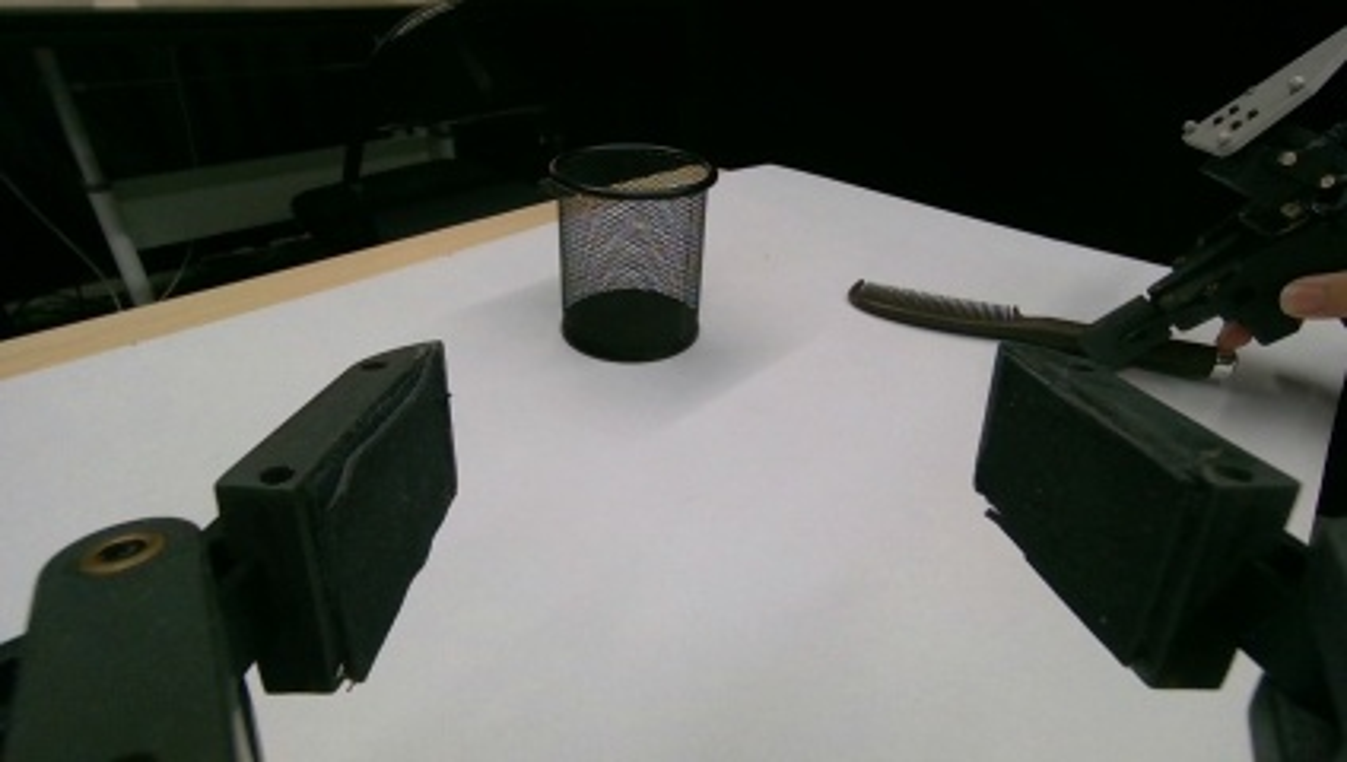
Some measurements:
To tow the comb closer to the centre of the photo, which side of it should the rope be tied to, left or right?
Left
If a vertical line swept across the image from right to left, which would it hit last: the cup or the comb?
The cup
